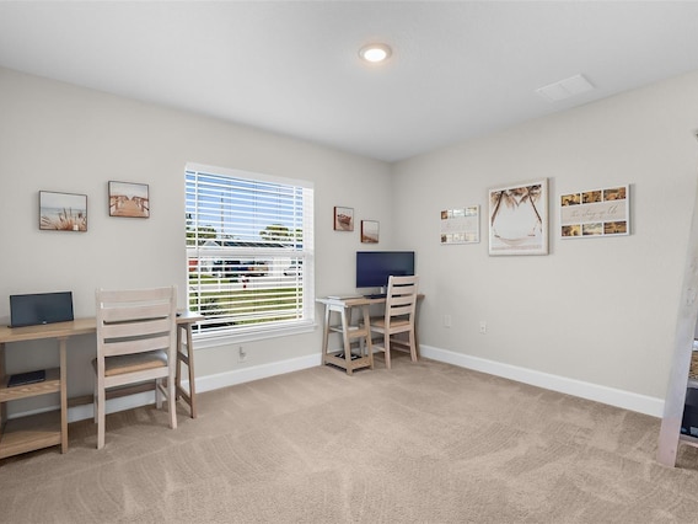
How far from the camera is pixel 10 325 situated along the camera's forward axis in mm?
2345

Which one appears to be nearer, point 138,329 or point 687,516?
point 687,516

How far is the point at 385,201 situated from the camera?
472cm

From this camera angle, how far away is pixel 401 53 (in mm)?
2259

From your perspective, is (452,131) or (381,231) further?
(381,231)

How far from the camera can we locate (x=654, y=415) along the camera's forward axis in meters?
2.64

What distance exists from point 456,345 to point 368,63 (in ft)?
9.61

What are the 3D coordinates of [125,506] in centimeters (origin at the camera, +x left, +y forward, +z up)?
(104, 171, -113)

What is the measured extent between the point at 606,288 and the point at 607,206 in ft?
2.14

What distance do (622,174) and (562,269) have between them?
86 cm

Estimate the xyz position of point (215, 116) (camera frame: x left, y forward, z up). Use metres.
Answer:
(1.18, 3.26, 1.29)

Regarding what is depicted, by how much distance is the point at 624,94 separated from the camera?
278 cm

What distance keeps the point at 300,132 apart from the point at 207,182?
1.04m

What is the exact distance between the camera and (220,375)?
330 centimetres

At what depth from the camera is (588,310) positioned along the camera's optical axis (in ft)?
9.86

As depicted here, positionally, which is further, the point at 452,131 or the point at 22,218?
the point at 452,131

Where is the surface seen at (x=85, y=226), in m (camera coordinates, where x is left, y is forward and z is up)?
(1.93, 2.69, 0.26)

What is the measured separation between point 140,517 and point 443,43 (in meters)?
2.88

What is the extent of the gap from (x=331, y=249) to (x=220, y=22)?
2511 mm

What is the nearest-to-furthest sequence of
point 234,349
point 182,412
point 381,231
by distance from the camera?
point 182,412 → point 234,349 → point 381,231

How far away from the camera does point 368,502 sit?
1718 mm

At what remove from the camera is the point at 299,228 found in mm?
3968

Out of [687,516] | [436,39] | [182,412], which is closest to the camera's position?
[687,516]
